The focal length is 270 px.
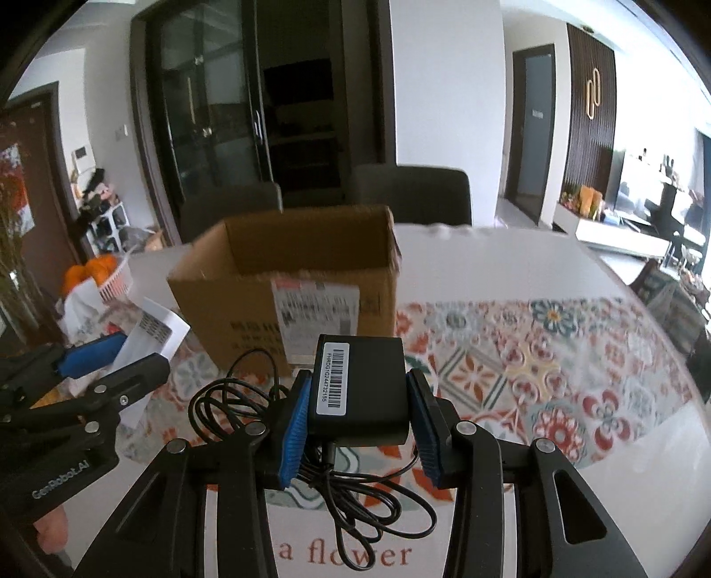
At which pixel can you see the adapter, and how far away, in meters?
[360,387], 0.111 meters

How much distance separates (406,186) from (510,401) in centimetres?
68.0

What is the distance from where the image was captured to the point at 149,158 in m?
1.18

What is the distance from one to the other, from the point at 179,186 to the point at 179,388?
171.9cm

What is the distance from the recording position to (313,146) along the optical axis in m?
2.81

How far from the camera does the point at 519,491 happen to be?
59mm

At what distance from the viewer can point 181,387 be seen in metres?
0.31

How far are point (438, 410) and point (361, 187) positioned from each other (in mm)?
791

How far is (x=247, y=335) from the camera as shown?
10.77 inches

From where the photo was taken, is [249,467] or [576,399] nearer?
[249,467]

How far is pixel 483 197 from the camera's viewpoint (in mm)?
1382

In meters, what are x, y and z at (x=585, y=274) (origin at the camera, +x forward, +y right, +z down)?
(0.460, 0.509, -0.070)

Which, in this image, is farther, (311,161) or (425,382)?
(311,161)

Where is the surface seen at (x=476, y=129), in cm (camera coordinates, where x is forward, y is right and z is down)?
(112.3, 61.6, -92.9)

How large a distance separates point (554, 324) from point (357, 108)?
58.96 inches

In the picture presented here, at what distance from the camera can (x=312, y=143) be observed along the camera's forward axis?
2.79 metres

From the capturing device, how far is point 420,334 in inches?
14.49

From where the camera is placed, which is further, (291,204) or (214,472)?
(291,204)
